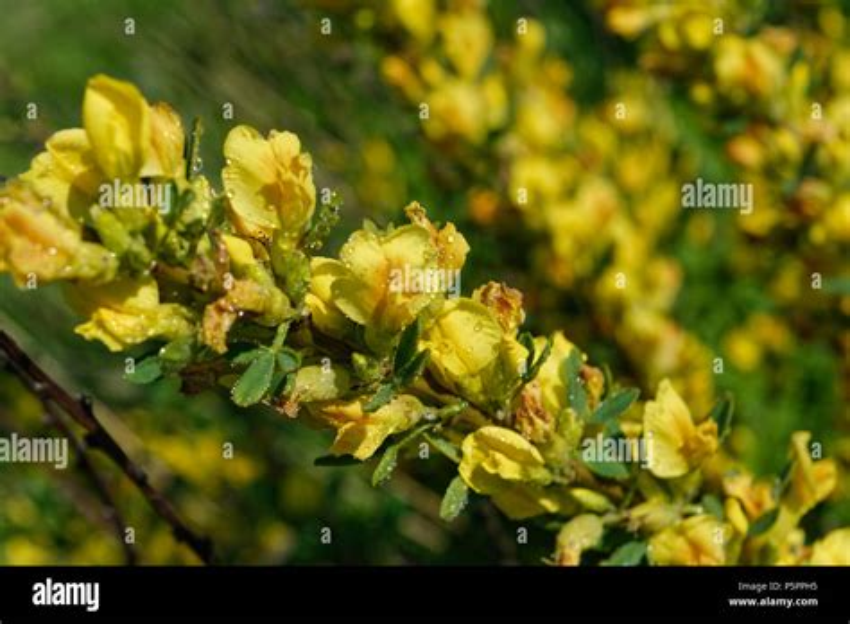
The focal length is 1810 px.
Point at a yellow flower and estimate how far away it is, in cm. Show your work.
Location: (130, 314)
Opposite edges: (72, 303), (194, 325)
Size in the image = sqrt((194 - 72)^2 + (325 - 303)^2) = 124 px
Actual size ≈ 1.8 cm
Distance = focal length * actual size / size in the image = 1810 * 1.8 / 124 = 26.3 cm
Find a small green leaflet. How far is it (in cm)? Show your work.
Location: (393, 456)
Opposite edges: (372, 483), (425, 424)
Size in the image = sqrt((425 - 372)^2 + (483 - 424)^2) = 79 px
Actual size ≈ 1.2 cm
Distance = focal length * actual size / size in the image = 1810 * 1.2 / 79 = 27.5 cm
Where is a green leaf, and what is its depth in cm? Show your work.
Location: (574, 384)
Opposite edges: (571, 352), (581, 418)
Size in the image = sqrt((581 - 571)^2 + (418 - 352)^2) = 67 px
Actual size ≈ 1.1 cm
Distance = focal length * actual size / size in the image = 1810 * 1.1 / 67 = 29.7 cm
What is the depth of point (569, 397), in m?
0.298
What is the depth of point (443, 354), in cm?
27.9
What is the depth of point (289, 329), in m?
0.273
